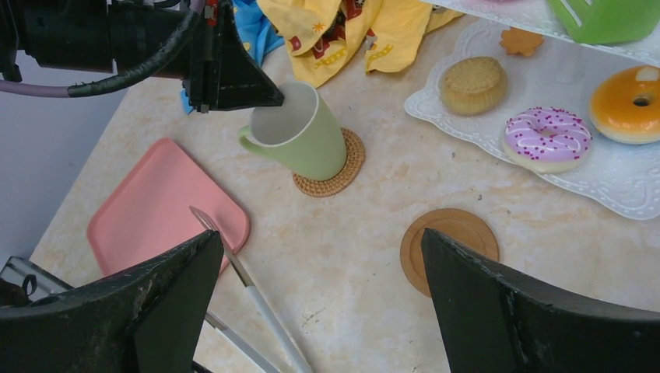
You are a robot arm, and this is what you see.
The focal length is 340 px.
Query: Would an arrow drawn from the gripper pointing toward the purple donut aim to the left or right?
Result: right
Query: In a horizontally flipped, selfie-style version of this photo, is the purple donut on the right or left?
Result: left
